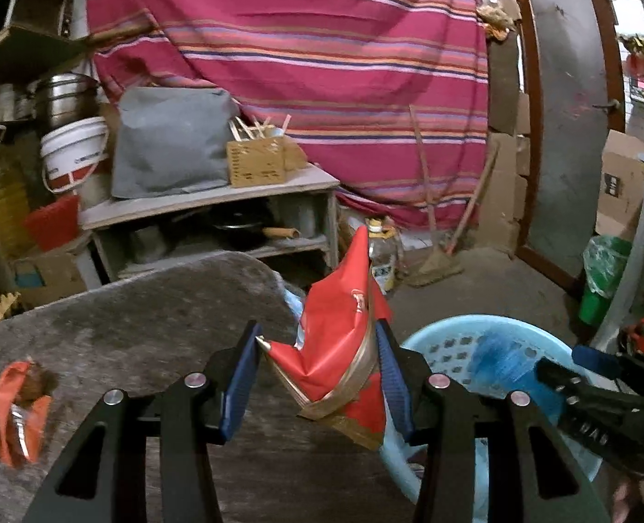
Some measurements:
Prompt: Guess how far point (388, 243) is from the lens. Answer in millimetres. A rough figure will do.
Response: 1090

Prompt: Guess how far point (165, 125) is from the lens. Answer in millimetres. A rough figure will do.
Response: 652

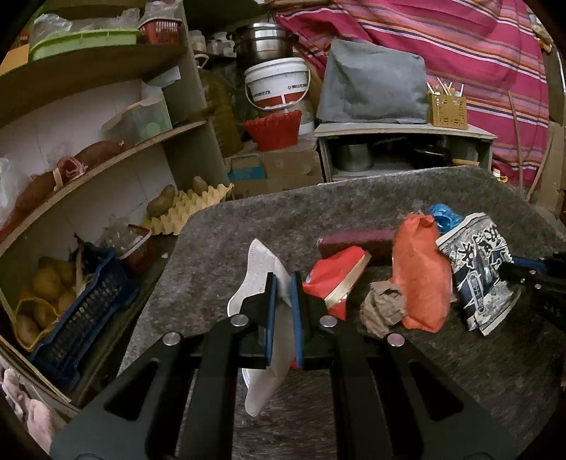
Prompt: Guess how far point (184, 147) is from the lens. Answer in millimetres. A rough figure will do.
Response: 733

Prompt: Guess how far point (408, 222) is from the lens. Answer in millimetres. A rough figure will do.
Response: 210

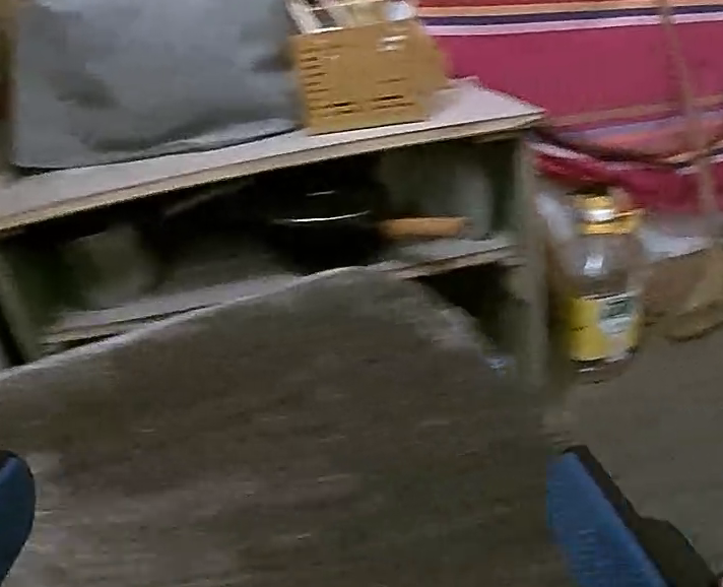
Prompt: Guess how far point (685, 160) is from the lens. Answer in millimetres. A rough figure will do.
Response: 1241

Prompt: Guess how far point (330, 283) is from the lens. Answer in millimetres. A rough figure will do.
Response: 483

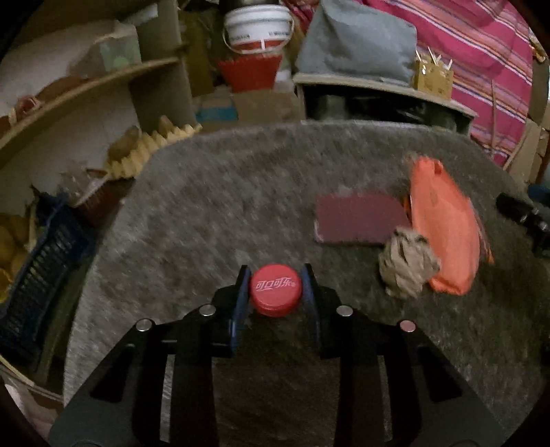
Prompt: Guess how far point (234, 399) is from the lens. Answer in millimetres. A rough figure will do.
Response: 91

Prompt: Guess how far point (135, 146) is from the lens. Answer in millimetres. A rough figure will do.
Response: 550

